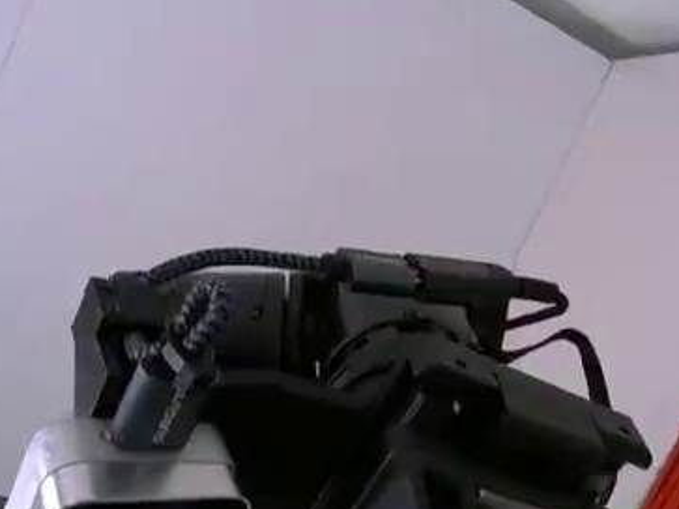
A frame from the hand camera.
<question>Checking: how far is the point at (491, 201) from my camera right now?
Options: 0.195 m | 0.886 m | 0.323 m | 0.535 m</question>
<answer>0.886 m</answer>
<question>Find the depth of the point at (477, 227).
Options: 0.575 m | 0.372 m | 0.240 m | 0.889 m</question>
<answer>0.889 m</answer>
<question>How much distance lies between the point at (477, 227) and the point at (547, 197), point to point?
Options: 0.352 m | 0.095 m | 0.182 m</question>
<answer>0.095 m</answer>
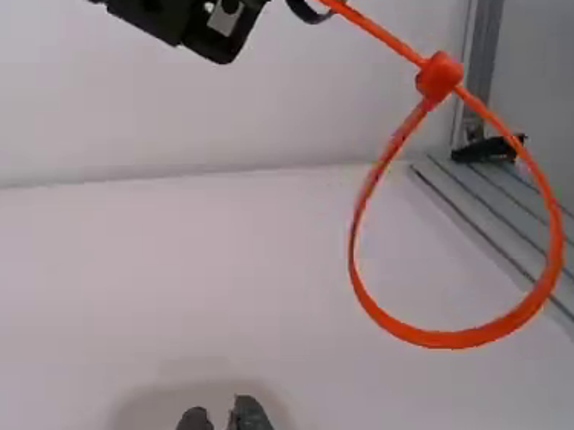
<question>Checking: how far is the point at (501, 22) from my camera right now?
Options: 0.896 m | 2.482 m | 1.491 m | 4.130 m</question>
<answer>0.896 m</answer>
<question>Find the depth of the point at (342, 60).
Options: 1.440 m | 2.313 m | 0.896 m | 3.717 m</question>
<answer>0.896 m</answer>
<question>How much distance lies between the point at (342, 60) and the point at (501, 22), point to point?
Options: 0.232 m | 0.408 m</question>
<answer>0.232 m</answer>
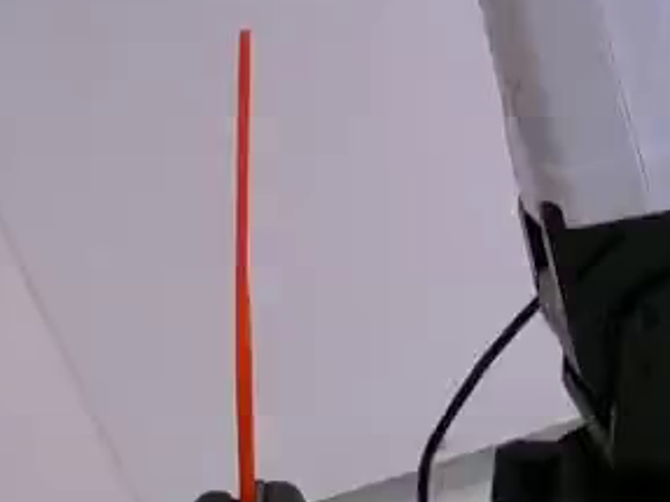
<question>Checking: how far is the point at (598, 155) from my camera right now?
Options: 0.162 m | 0.630 m | 0.401 m | 0.255 m</question>
<answer>0.255 m</answer>
<question>Find the depth of the point at (582, 258).
Options: 0.431 m | 0.260 m | 1.183 m | 0.714 m</question>
<answer>0.260 m</answer>
<question>How much distance lies between the point at (332, 162) and the point at (447, 267), point to point?
Options: 0.058 m | 0.141 m | 0.091 m</question>
<answer>0.141 m</answer>
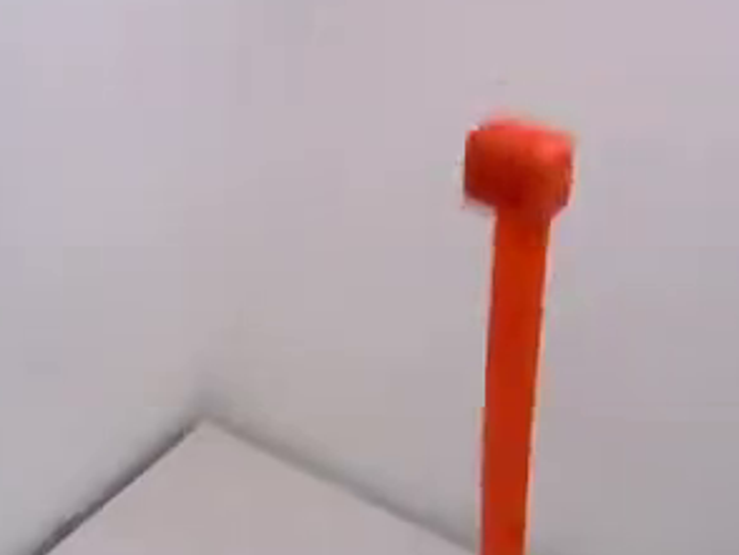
<question>Checking: how far is the point at (307, 274) from my camera right now?
Options: 0.985 m | 2.165 m</question>
<answer>0.985 m</answer>
<question>Find the depth of the point at (353, 458).
Options: 2.253 m | 1.032 m | 4.917 m</question>
<answer>1.032 m</answer>
<question>How much distance lies between the point at (46, 377) and the point at (353, 458), point to point?
Options: 0.114 m | 0.387 m | 0.210 m</question>
<answer>0.387 m</answer>
